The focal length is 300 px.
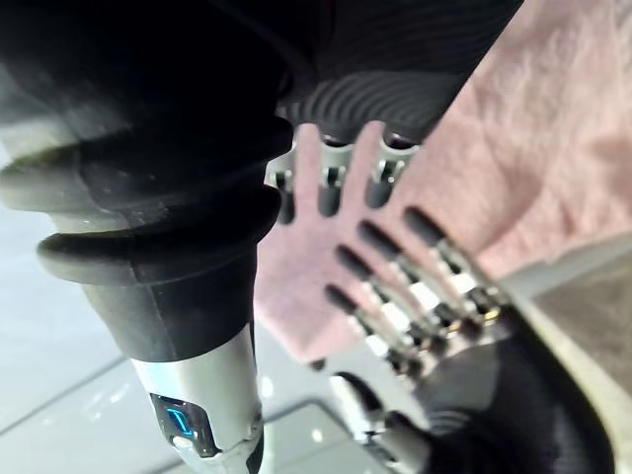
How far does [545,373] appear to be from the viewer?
181 millimetres

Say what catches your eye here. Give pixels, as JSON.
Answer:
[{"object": "towel", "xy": [523, 138]}]

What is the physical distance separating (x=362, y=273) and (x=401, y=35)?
195 mm

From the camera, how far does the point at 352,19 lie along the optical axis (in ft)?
0.18

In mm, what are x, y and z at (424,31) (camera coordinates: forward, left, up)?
(62, -25, 45)

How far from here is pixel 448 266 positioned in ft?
0.71

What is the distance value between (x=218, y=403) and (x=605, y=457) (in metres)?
0.23

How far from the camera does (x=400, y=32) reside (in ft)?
0.20

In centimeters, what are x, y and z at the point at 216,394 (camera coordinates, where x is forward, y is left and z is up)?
(8.2, 2.5, -4.1)

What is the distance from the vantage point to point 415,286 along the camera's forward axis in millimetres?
225

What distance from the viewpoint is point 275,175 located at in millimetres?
144

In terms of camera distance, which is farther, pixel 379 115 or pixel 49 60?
pixel 379 115

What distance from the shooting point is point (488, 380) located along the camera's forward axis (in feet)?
0.62

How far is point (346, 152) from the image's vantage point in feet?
0.45

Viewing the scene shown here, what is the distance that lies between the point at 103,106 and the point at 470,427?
0.23m

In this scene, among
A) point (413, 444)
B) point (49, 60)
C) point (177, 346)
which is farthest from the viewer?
point (413, 444)
